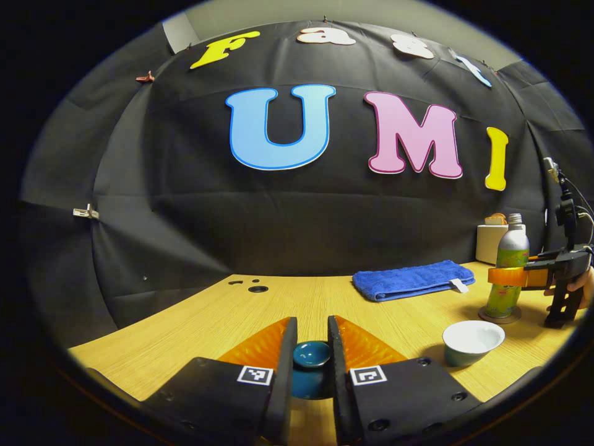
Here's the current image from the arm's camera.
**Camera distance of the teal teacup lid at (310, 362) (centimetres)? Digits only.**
9.0

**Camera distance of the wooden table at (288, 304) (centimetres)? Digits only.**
42.1

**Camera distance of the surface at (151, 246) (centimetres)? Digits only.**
54.0

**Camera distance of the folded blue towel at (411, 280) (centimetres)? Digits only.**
45.5

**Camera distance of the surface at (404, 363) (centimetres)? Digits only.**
5.7

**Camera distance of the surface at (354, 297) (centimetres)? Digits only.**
44.8

